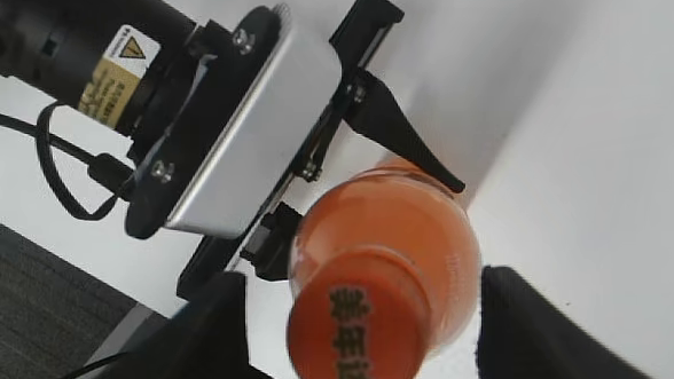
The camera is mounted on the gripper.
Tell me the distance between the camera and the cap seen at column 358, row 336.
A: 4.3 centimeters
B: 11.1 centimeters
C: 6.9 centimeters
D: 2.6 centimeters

B

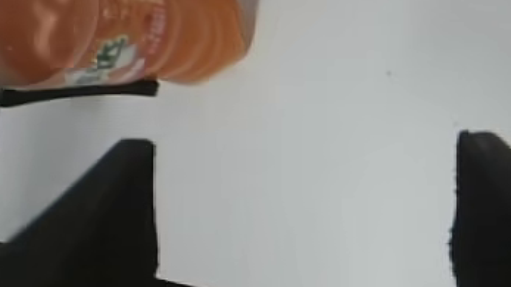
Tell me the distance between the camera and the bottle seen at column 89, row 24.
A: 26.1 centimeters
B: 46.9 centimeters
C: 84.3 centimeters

A

